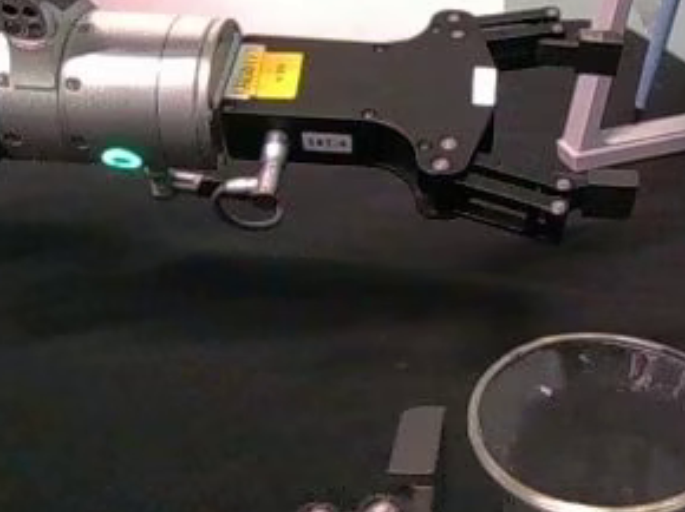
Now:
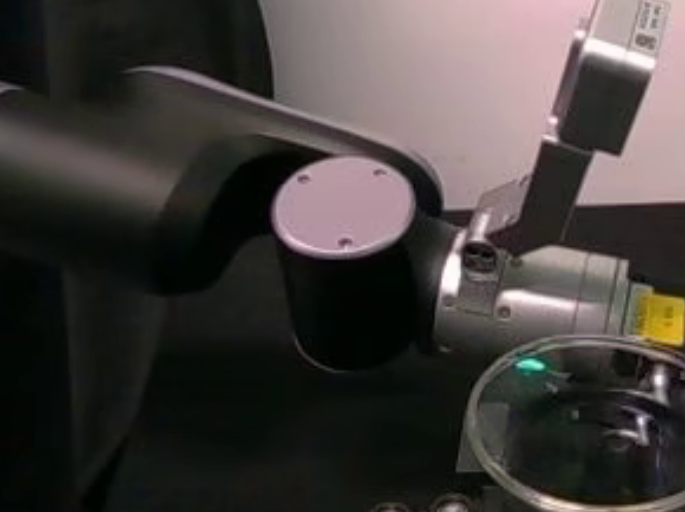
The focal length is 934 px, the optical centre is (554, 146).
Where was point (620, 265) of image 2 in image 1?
[217, 19]
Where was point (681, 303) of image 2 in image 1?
[297, 58]
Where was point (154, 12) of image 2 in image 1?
out of view
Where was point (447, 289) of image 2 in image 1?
out of view
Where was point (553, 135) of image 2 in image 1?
out of view
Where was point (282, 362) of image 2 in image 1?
out of view
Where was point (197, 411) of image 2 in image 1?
out of view
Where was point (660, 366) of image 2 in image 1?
on the gripper
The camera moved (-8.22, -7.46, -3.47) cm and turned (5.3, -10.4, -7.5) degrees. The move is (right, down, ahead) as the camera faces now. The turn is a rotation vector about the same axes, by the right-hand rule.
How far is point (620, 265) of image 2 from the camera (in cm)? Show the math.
In image 1: (217, 19)
Lens distortion: small
With the camera's turn undone = (217, 19) rotated by (-5.3, 10.4, 7.5) degrees = (413, 80)
Shift in x = 413 - 620 = -207 px
Pixels from centre = 413 - 554 = -141 px
Depth = (focal length · move right - pixels from centre · move ahead) / shift = (934 · (-8.22) - (-141) · (-3.47)) / (-207) = (-7677.48 - 489.27) / (-207) = -8166.75 / (-207) = 39.5 cm
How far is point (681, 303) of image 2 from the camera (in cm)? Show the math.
In image 1: (297, 58)
Lens distortion: small
With the camera's turn undone = (297, 58) rotated by (-5.3, 10.4, 7.5) degrees = (481, 125)
Shift in x = 481 - 681 = -200 px
Pixels from centre = 481 - 554 = -73 px
Depth = (focal length · move right - pixels from centre · move ahead) / shift = (934 · (-8.22) - (-73) · (-3.47)) / (-200) = (-7677.48 - 253.31) / (-200) = -7930.79 / (-200) = 39.7 cm
